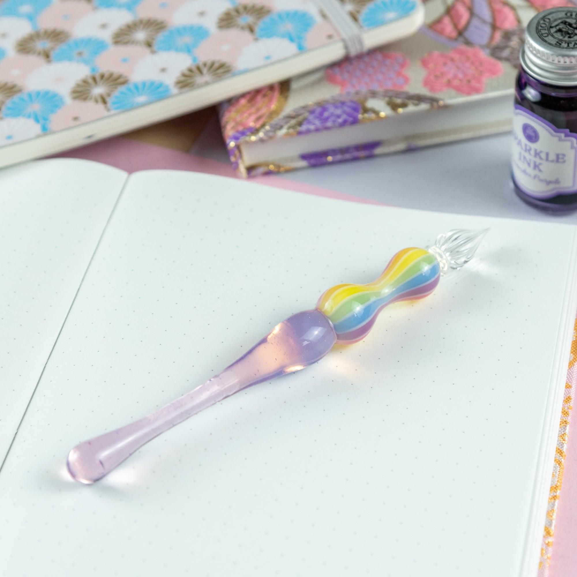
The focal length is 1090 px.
The Euclidean distance from the rainbow glass pen @ (289, 347) to the purple glass pen handle @ (233, 378) measures 19 mm.
A gripper closing on the rainbow glass pen needs an opening of about 15 mm.
The scene depth at the rainbow glass pen is 328 mm.
